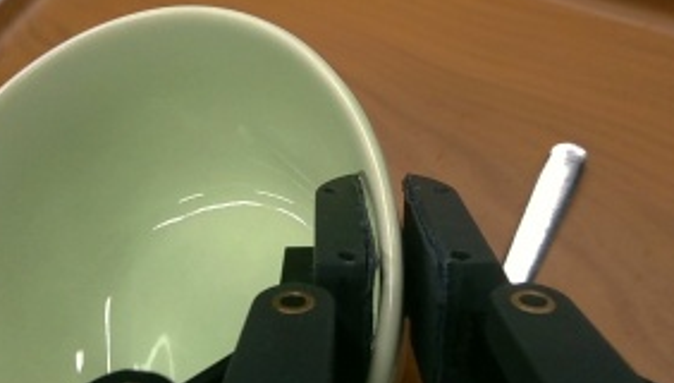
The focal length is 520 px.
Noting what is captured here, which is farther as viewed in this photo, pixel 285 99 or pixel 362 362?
pixel 285 99

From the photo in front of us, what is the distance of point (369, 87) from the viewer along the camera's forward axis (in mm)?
183

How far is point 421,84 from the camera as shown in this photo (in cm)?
17.6

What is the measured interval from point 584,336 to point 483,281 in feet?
0.053

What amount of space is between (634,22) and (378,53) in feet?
0.271

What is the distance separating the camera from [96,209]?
17.0cm

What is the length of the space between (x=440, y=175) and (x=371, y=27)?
0.070 meters

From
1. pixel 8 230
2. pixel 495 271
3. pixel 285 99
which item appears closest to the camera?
pixel 495 271

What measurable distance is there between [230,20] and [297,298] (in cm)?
7.4

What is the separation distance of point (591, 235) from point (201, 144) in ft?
0.387

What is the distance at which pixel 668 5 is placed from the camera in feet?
0.514

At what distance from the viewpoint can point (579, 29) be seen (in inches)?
6.56

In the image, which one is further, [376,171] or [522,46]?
[522,46]

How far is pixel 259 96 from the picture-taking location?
14.0 centimetres

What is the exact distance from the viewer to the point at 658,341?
123mm

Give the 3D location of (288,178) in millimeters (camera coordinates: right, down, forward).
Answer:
(-15, -4, 162)

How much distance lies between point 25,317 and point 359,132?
0.128m

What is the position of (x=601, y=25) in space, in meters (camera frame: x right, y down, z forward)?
(0.085, -0.053, 0.165)

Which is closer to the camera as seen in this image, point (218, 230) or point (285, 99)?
point (285, 99)

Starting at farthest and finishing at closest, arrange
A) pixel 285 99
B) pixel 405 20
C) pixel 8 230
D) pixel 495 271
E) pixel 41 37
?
1. pixel 41 37
2. pixel 405 20
3. pixel 8 230
4. pixel 285 99
5. pixel 495 271

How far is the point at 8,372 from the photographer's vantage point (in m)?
0.145

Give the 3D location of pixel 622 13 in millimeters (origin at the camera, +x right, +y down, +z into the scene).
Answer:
(91, -57, 164)

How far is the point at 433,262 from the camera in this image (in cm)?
7.6
